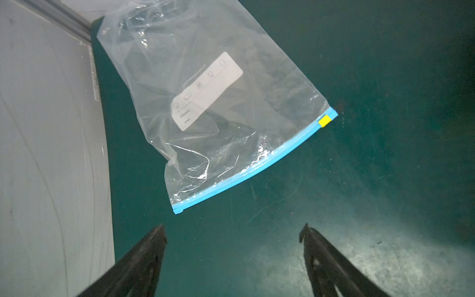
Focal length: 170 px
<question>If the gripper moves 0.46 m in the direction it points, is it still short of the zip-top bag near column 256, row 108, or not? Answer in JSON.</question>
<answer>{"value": false}</answer>
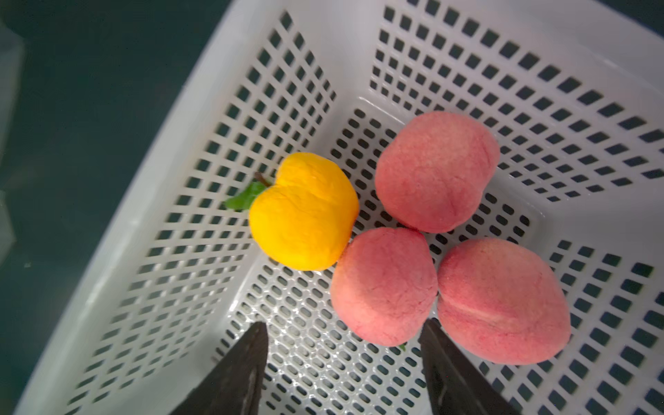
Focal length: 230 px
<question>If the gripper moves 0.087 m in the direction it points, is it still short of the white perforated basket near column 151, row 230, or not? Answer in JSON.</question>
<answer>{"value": false}</answer>
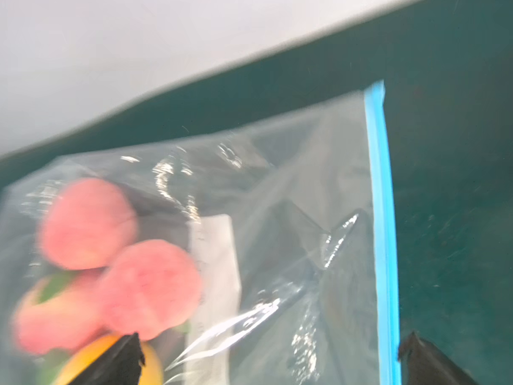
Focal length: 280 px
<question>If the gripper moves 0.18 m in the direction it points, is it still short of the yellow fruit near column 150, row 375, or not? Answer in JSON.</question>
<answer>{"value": false}</answer>
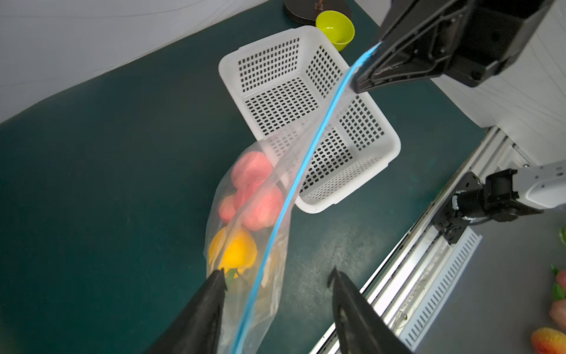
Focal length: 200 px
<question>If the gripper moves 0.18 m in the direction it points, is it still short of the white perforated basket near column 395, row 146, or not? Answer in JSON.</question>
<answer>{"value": true}</answer>
